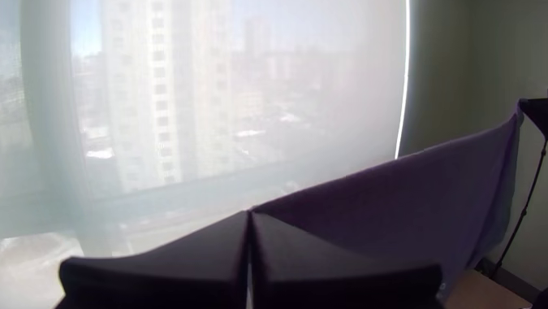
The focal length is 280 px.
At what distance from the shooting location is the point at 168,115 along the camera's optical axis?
0.69 metres

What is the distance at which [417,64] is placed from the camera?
1120 millimetres

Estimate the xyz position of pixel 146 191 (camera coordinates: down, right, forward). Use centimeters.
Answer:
(10.5, -35.2, 71.7)

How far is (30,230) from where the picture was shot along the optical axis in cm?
54.9

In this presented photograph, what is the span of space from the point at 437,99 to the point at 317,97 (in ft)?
2.25

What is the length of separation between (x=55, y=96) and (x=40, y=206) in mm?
310

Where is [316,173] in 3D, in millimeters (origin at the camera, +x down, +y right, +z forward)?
(71, 157, 1029)

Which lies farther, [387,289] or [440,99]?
[440,99]

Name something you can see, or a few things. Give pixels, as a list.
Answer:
- t-shirt (398, 204)

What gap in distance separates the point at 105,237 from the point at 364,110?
1022mm

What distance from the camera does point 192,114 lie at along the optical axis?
2.369 ft

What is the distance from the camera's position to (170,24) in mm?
616

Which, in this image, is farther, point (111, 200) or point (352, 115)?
point (352, 115)

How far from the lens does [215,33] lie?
68.3 centimetres

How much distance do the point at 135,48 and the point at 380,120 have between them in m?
0.97

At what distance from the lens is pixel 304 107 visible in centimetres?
90.5

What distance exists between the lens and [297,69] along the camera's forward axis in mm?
849

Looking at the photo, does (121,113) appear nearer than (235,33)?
Yes
